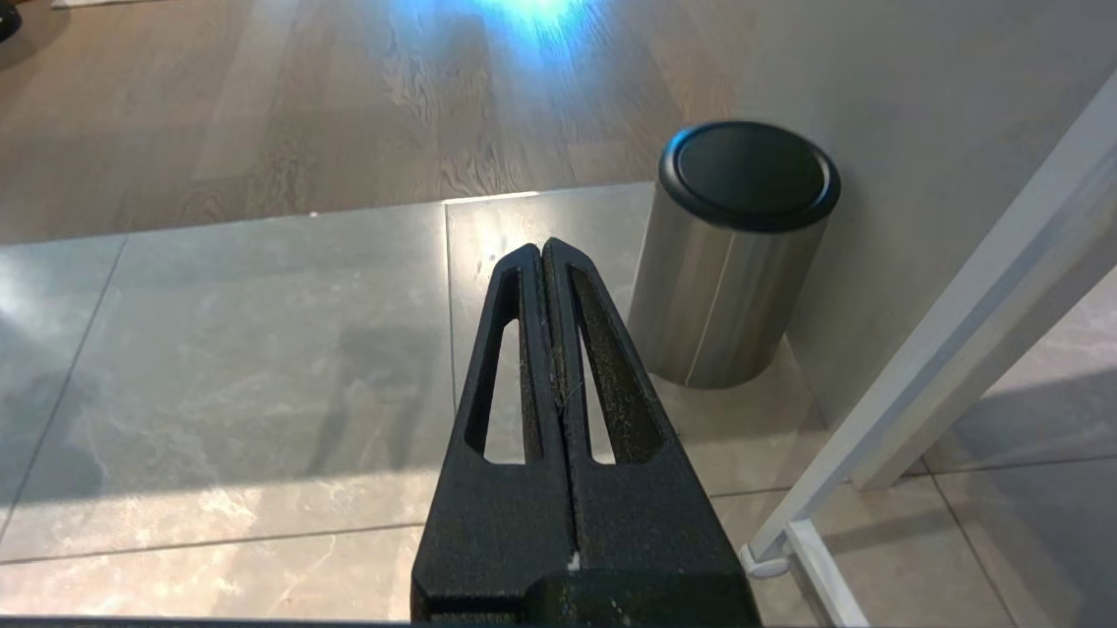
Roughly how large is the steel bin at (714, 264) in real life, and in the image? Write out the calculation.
Real size: about 35.3 cm
Endpoints: (669, 379), (770, 125)
Apparent size = sqrt((770 - 669)^2 + (379 - 125)^2) = 273 px
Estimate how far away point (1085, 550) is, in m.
0.719
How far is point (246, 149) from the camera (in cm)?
126.9
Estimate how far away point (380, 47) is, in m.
1.490
